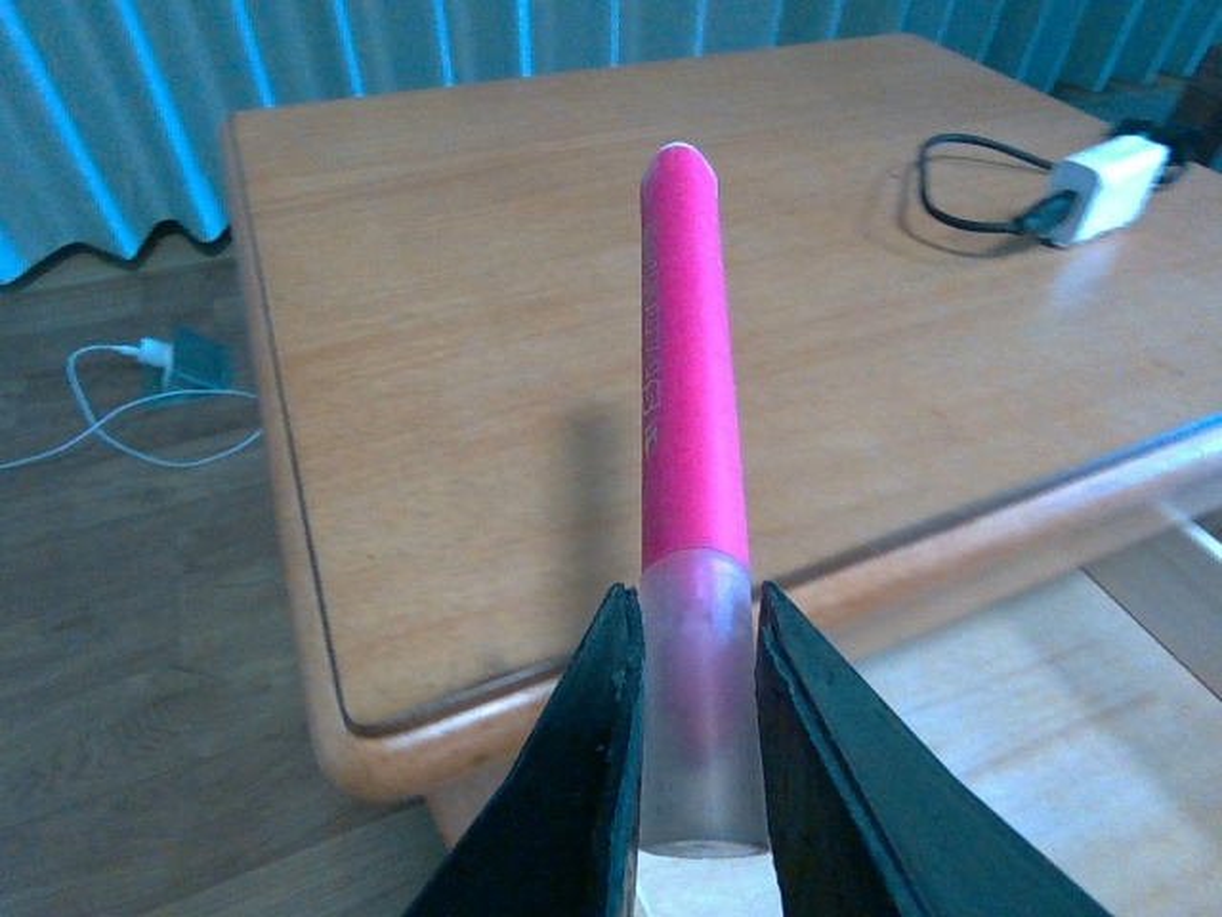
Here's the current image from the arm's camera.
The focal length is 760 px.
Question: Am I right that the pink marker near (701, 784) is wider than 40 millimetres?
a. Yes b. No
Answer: b

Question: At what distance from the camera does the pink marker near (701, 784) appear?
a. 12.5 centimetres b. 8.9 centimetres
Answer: b

